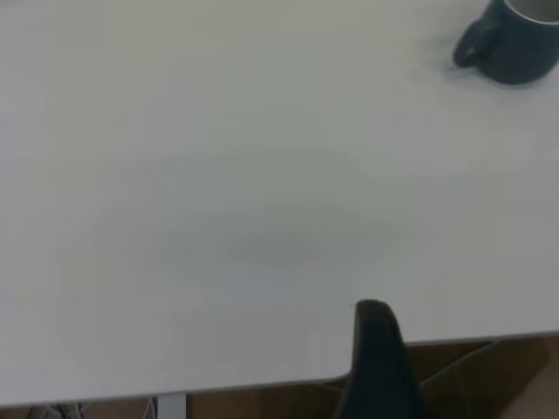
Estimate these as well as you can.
Point x=512, y=154 is it farther from camera than point x=150, y=314?
(a) No
(b) Yes
b
What's the distance to the grey cup @ x=515, y=39 from the camera position?
(a) 50.3 centimetres
(b) 451.0 centimetres
(c) 104.5 centimetres
(d) 217.1 centimetres
a
From the camera, how far is point x=195, y=233?
(a) 49.9 centimetres
(b) 108.1 centimetres
a
How far is point x=480, y=341 from me, looking through this camera?
(a) 23.3 centimetres
(b) 98.7 centimetres
(c) 48.0 centimetres
(d) 11.3 centimetres
c
